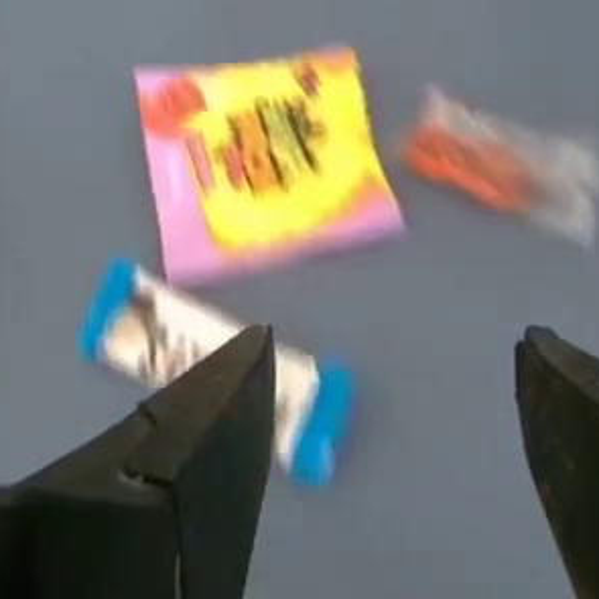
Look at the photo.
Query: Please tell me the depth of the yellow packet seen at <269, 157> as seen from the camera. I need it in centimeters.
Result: Around 22.7cm
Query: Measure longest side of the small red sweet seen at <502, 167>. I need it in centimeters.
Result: Around 7.0cm
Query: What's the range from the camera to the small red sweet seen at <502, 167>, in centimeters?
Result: Around 23.0cm
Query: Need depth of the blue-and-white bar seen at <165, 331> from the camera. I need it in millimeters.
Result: Around 200mm
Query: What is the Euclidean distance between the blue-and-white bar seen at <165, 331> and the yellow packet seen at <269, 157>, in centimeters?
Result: Around 6.9cm
